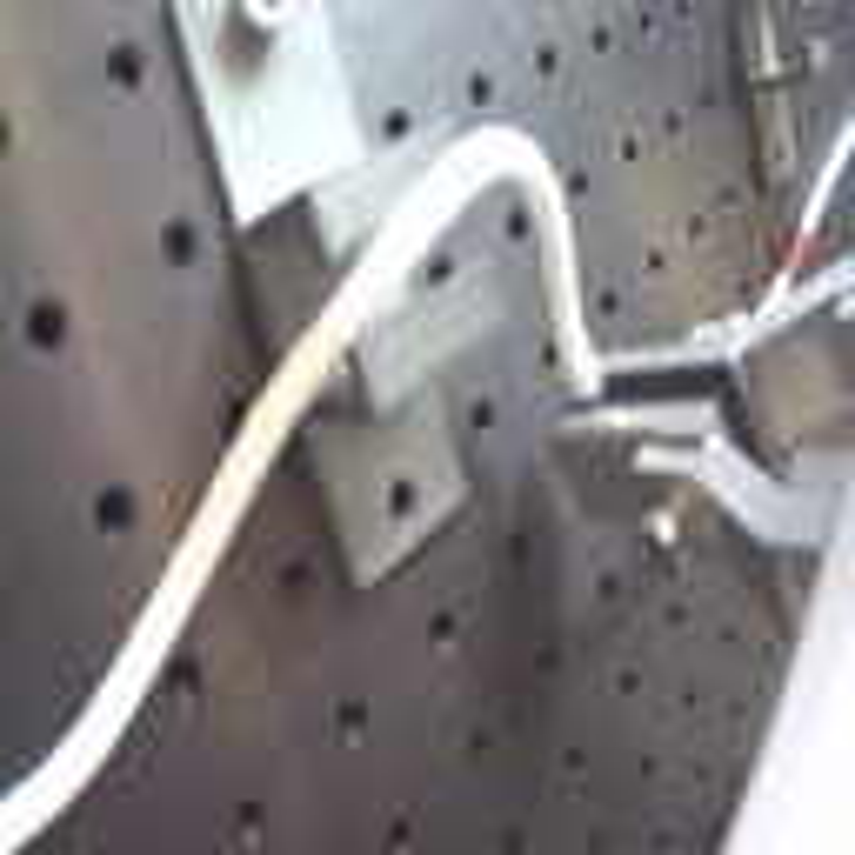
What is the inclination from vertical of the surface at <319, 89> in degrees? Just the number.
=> 88
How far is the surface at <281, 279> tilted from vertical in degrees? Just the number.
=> 35
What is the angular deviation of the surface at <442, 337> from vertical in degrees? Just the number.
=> 89
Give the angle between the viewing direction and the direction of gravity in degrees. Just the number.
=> 37
